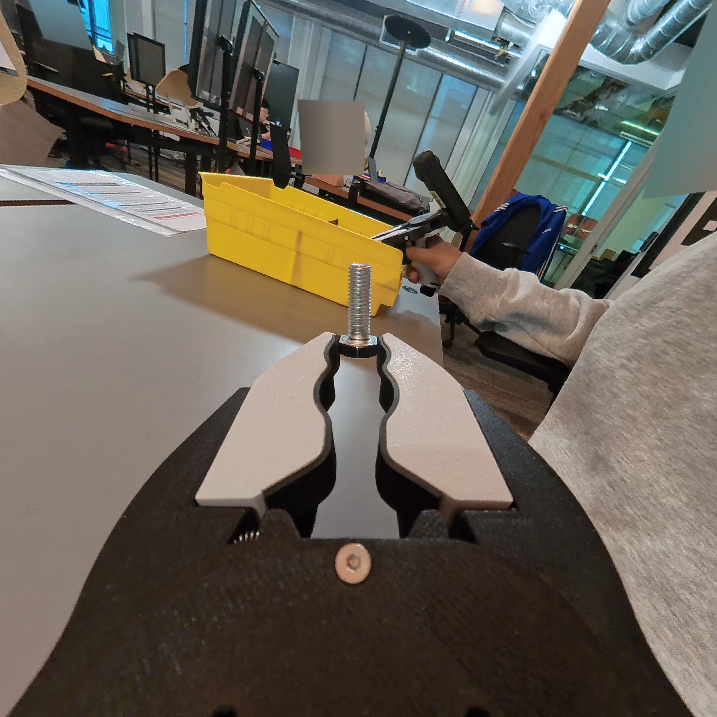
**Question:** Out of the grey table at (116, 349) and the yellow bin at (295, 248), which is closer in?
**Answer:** In the depth comparison of the grey table at (116, 349) and the yellow bin at (295, 248), the closer one is the grey table.

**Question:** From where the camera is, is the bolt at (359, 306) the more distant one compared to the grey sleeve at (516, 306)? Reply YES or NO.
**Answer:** NO

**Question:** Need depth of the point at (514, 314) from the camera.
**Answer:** The point at (514, 314) has a depth from the camera of 18.1 inches.

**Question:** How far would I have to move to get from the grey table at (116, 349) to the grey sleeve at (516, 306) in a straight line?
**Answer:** The grey table at (116, 349) and the grey sleeve at (516, 306) are 19.1 inches apart.

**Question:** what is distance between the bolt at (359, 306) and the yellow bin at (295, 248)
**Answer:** A straight line from the bolt at (359, 306) to the yellow bin at (295, 248) would be 13.0 inches long.

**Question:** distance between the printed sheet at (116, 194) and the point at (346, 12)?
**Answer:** distance from the printed sheet at (116, 194) to the point at (346, 12) is roughly 264.4 inches

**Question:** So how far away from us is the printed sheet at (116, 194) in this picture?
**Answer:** The photo places the printed sheet at (116, 194) at a depth of 21.3 inches.

